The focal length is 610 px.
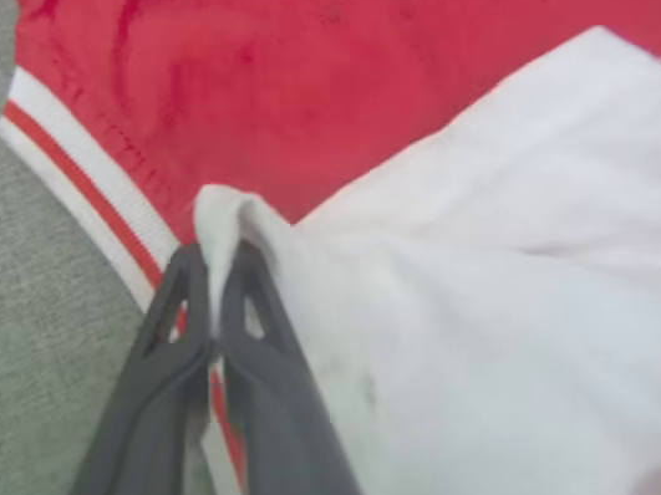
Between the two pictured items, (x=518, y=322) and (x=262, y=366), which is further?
(x=518, y=322)

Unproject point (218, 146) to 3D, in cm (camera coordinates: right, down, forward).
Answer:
(-2.6, -2.4, 14.0)

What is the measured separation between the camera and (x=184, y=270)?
94mm

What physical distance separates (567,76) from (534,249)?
0.151 ft

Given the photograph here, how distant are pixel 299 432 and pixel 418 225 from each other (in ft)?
0.264

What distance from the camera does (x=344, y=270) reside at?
132 millimetres

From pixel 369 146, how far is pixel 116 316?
2.80 inches

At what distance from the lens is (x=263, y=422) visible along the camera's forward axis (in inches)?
2.78

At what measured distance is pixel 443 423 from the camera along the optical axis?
5.04 inches

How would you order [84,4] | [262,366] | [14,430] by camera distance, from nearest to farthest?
[262,366] → [14,430] → [84,4]

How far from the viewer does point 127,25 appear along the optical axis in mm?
142

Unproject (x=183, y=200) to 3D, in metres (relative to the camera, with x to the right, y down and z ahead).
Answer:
(-0.033, -0.011, 0.135)

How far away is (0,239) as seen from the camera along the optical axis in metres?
0.129

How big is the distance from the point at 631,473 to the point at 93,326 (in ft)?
0.378

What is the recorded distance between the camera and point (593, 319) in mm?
140

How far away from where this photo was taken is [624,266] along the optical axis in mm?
147

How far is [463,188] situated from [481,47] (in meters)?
0.045

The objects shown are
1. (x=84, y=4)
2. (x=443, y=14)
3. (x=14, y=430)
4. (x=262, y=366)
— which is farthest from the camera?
(x=443, y=14)

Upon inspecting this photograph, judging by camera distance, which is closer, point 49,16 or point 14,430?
point 14,430

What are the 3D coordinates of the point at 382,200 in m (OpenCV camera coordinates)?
(0.012, -0.011, 0.142)

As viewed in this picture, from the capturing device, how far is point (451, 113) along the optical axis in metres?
0.156

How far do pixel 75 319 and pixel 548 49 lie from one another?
0.453 feet
